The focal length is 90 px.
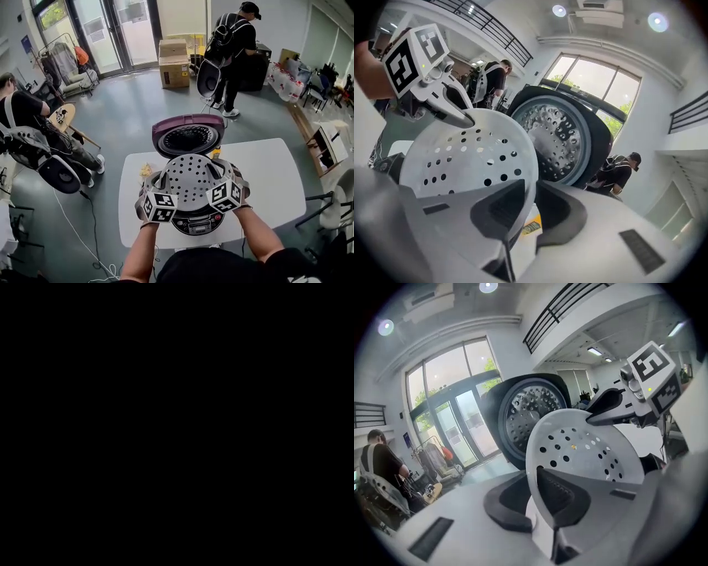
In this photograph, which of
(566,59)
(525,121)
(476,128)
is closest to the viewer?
(476,128)

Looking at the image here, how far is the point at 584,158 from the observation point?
0.478ft

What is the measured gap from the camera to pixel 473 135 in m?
0.16

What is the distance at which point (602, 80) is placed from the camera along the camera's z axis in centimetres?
211.3

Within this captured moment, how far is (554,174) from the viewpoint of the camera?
7.21 inches

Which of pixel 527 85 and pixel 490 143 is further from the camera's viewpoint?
pixel 527 85

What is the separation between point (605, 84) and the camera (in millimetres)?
2051

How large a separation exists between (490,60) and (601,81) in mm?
5014

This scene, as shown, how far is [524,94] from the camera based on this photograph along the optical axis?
211 millimetres

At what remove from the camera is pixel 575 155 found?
15.8cm

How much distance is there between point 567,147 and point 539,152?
68 millimetres

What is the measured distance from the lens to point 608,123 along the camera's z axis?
6.763ft

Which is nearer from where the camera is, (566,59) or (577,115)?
(577,115)

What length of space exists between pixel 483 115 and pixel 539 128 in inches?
4.98

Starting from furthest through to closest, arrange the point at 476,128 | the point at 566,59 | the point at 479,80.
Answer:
the point at 566,59
the point at 479,80
the point at 476,128

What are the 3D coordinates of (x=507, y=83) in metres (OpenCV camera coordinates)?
(-1.394, -3.420, 4.480)

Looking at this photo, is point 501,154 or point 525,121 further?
point 525,121

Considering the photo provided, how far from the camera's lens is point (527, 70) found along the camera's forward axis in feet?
12.18

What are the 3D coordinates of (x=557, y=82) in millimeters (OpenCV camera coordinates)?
(1076, -2349, 3007)

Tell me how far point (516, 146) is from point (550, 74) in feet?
14.50

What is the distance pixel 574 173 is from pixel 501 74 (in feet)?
3.84

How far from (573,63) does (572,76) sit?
31.37 inches

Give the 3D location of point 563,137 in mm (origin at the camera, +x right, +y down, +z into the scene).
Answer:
(66, -9, 174)
